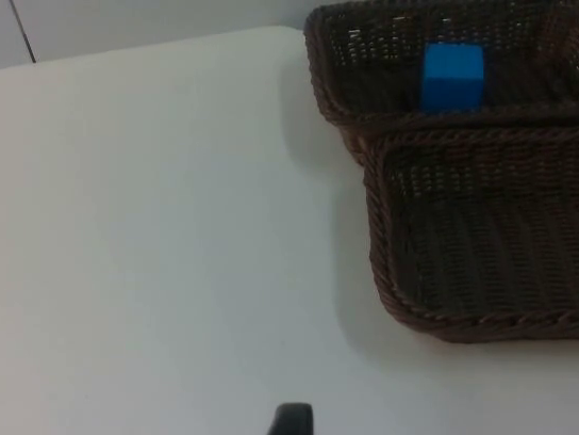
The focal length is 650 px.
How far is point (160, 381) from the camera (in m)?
0.45
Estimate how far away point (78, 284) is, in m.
0.51
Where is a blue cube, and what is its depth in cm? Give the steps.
Location: (452, 66)
Opposite edges: (423, 78), (483, 78)
Span in the image = 483 - 423 = 60 px
Physical span: about 5.1 cm
Depth = focal length * physical span / span in the image = 650 * 5.1 / 60 = 55.2 cm
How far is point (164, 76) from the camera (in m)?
0.69
